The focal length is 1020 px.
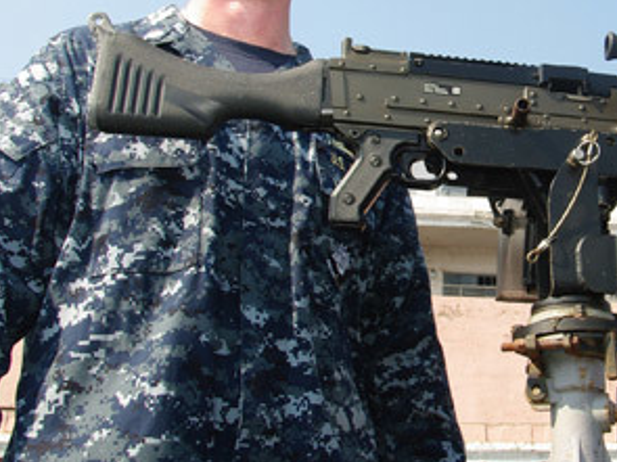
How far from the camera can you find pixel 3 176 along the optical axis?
256 centimetres

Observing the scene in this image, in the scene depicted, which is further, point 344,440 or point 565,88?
point 565,88

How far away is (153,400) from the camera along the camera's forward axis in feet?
7.64

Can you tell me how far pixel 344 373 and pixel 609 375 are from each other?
671 millimetres

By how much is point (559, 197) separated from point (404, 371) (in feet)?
2.18

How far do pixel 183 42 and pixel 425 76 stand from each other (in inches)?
28.9

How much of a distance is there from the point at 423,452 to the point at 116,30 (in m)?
1.45

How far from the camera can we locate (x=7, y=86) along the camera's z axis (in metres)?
2.76

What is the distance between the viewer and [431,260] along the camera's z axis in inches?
1004

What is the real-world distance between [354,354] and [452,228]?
22.1m

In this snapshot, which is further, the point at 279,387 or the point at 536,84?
the point at 536,84

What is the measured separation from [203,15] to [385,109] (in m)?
0.64

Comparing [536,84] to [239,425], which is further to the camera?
[536,84]

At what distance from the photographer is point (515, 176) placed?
3041 mm

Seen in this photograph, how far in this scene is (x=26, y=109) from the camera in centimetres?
268

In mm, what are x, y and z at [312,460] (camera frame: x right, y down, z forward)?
(15, 520, 2407)

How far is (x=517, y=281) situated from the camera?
297 centimetres

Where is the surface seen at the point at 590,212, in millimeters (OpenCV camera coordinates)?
(802, -50, 2852)

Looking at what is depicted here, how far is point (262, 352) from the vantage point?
8.09 feet

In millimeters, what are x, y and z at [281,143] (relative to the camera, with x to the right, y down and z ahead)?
(-74, -250, 2938)

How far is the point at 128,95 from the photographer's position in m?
2.68
